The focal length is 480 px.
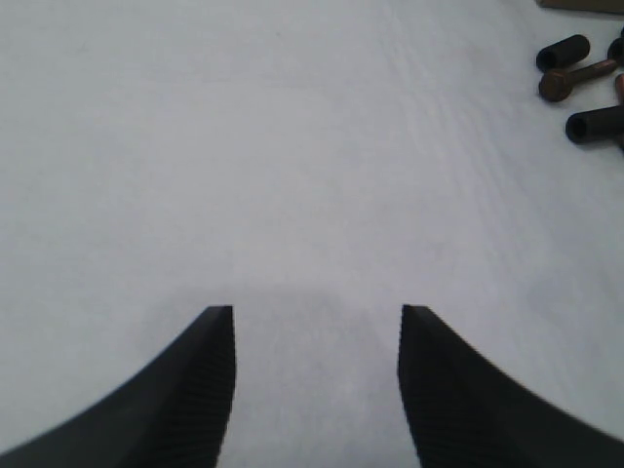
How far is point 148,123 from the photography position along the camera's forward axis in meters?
0.251

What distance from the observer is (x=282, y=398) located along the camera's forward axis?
18.0cm

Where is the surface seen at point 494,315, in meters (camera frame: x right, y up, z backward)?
(0.080, -0.045, -0.213)

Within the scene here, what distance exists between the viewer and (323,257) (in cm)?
21.8

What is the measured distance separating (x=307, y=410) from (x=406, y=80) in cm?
20.7

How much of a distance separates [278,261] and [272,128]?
0.084 m

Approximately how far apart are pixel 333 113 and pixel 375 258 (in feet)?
0.316

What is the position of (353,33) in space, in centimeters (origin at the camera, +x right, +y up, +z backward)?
(2.7, 12.0, -32.3)

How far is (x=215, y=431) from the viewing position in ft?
0.330

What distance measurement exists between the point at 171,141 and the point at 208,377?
175 mm

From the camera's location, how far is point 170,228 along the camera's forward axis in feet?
0.708

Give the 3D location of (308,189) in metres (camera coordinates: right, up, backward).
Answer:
(-0.002, 0.012, -0.240)

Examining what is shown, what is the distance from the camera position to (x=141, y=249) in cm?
20.8

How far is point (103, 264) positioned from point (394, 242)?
0.422ft

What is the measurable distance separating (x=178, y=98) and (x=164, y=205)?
7.2cm

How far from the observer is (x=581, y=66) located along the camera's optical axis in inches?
13.26

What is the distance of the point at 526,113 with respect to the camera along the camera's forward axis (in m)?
0.298

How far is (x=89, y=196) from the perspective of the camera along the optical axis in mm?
220

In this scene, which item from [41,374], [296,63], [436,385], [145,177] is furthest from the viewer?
[296,63]

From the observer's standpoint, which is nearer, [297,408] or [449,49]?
[297,408]

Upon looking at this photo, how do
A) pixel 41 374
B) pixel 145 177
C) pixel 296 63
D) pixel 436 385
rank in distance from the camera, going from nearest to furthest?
pixel 436 385
pixel 41 374
pixel 145 177
pixel 296 63

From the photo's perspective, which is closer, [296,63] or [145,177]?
[145,177]

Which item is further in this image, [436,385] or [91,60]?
[91,60]
